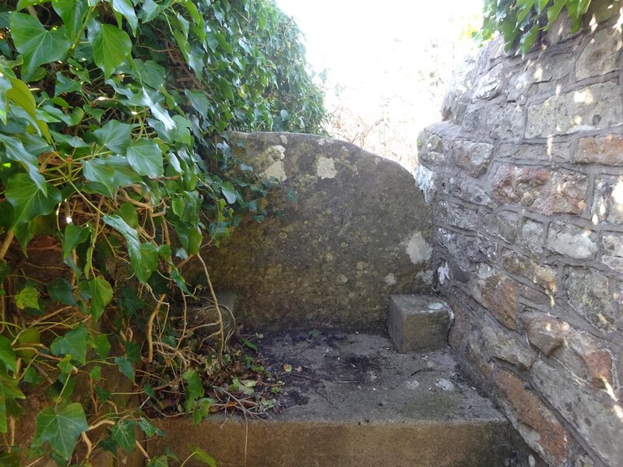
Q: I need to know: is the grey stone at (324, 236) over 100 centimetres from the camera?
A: yes
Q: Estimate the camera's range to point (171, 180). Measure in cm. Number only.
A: 133
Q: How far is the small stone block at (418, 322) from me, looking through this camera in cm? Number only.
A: 185
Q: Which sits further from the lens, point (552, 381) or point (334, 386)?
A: point (334, 386)
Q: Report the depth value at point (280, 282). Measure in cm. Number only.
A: 197
